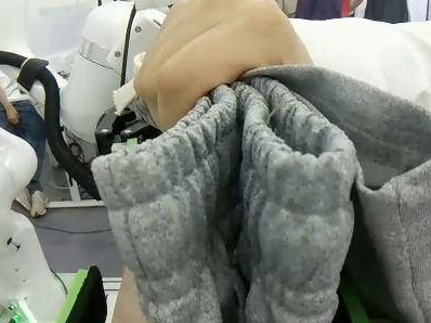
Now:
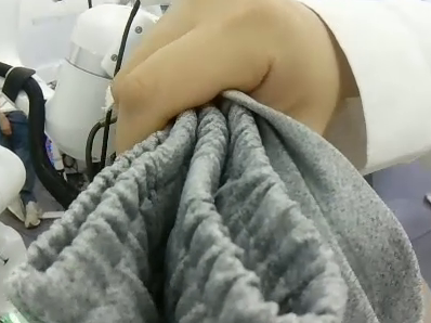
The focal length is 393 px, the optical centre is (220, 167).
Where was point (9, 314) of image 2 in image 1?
[18, 301]
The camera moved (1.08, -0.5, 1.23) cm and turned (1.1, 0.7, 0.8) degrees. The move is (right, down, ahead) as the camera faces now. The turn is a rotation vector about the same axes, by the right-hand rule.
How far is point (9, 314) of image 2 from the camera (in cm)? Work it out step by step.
In image 1: (18, 301)
Lens distortion: too large to triangulate
Depth ≈ 69.5 cm
